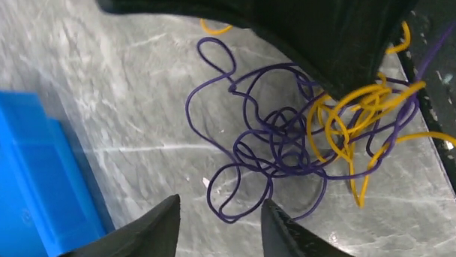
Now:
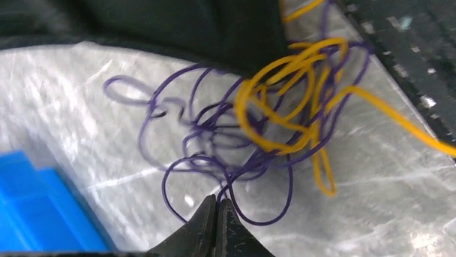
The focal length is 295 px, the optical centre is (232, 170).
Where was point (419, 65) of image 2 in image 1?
[450, 114]
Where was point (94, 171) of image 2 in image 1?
[108, 134]
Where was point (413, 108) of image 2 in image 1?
[434, 146]
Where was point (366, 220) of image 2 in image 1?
[371, 230]
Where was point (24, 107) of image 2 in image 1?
[44, 50]
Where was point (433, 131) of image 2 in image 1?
[446, 168]
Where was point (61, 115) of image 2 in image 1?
[88, 70]
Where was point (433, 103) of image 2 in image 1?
[452, 146]
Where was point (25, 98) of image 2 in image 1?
[48, 42]
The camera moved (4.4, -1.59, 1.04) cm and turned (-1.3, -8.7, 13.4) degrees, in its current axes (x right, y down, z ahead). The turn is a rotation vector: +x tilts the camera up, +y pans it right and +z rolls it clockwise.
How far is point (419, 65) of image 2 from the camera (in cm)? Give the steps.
Match in image 1: (450, 114)
Lens distortion: small
Corrected for the turn = (450, 114) rotated by (1.3, 8.7, -13.4) degrees = (506, 37)
Shift in x = 506 - 419 = 87 px
Pixels from centre = 506 - 232 = 274 px
Depth = (focal length * move right - pixels from centre * move ahead) / shift = (295 * 4.4 - 274 * 1.04) / 87 = (1298 - 284.96) / 87 = 1013.04 / 87 = 11.6 cm
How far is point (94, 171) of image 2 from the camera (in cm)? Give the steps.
Match in image 1: (108, 134)
Lens distortion: small
Corrected for the turn = (108, 134) rotated by (1.3, 8.7, -13.4) degrees = (152, 152)
Shift in x = 152 - 94 = 58 px
Pixels from centre = 152 - 232 = -80 px
Depth = (focal length * move right - pixels from centre * move ahead) / shift = (295 * 4.4 - (-80) * 1.04) / 58 = (1298 - (-83.2)) / 58 = 1381.2 / 58 = 23.8 cm
